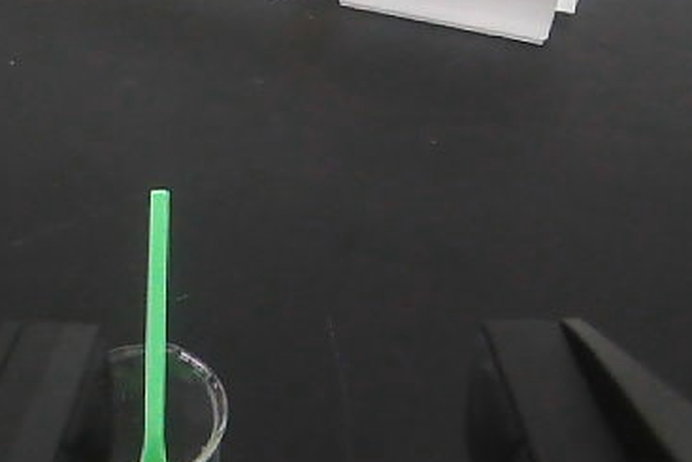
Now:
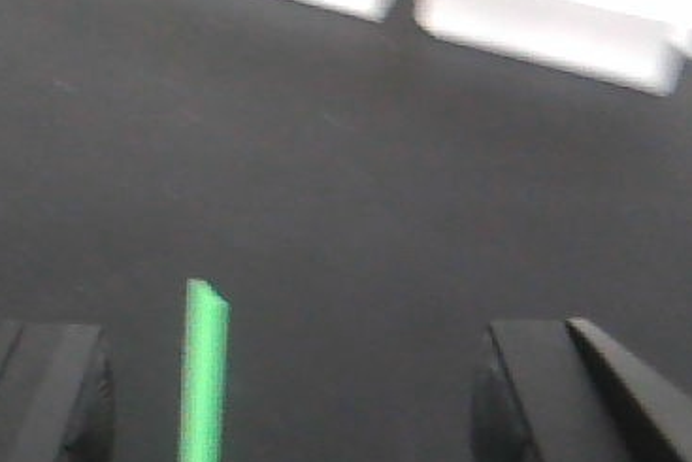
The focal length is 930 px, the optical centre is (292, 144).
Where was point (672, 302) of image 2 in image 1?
[549, 213]
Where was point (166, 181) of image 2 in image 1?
[108, 138]
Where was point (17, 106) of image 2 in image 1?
out of view
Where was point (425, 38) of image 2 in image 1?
[336, 7]
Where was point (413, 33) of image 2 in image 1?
[326, 2]
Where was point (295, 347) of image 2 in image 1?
[227, 266]
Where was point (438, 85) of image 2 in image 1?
[348, 46]
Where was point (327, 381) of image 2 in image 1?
[256, 291]
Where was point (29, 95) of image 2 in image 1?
out of view
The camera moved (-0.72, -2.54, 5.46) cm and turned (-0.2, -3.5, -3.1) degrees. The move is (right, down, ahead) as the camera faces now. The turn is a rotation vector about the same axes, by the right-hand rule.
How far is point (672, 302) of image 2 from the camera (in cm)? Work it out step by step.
Match in image 1: (549, 213)
Lens distortion: small
With the camera's turn undone = (549, 213) rotated by (0.2, 3.5, 3.1) degrees = (607, 227)
Disparity in y = 227 − 302 = -75 px
Pixels from centre = 227 − 144 = 83 px
Depth = (focal length × move down − pixels from centre × move ahead) / disparity = (930 × (-2.54) − 83 × 5.46) / (-75) = (-2362.2 − 453.18) / (-75) = -2815.38 / (-75) = 37.5 cm
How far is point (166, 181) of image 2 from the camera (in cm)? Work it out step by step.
Match in image 1: (108, 138)
Lens distortion: small
With the camera's turn undone = (108, 138) rotated by (0.2, 3.5, 3.1) degrees = (167, 127)
Disparity in y = 127 − 181 = -54 px
Pixels from centre = 127 − 144 = -17 px
Depth = (focal length × move down − pixels from centre × move ahead) / disparity = (930 × (-2.54) − (-17) × 5.46) / (-54) = (-2362.2 − (-92.82)) / (-54) = -2269.38 / (-54) = 42.0 cm
